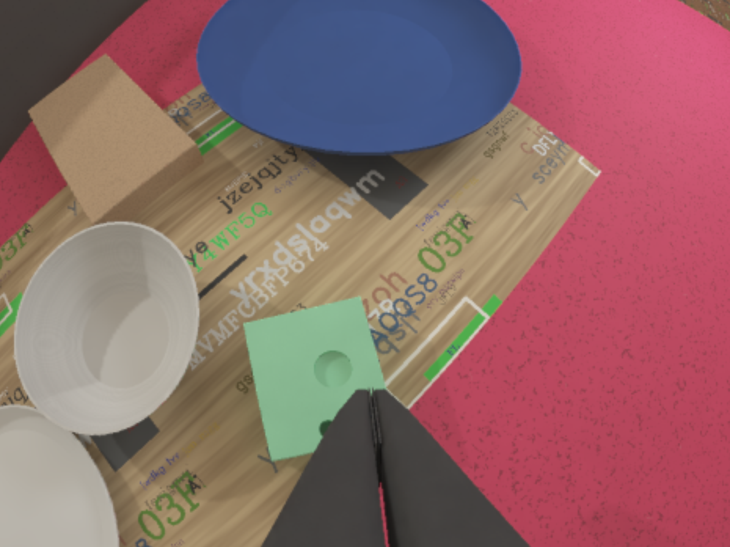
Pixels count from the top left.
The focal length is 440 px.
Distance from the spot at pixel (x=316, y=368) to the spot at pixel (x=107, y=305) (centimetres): 15.2 centimeters
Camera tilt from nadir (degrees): 23°
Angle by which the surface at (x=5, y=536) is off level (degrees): 0°
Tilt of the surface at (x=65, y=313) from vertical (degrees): 47°
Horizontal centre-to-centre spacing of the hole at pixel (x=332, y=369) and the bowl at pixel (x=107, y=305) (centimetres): 13.8 centimeters
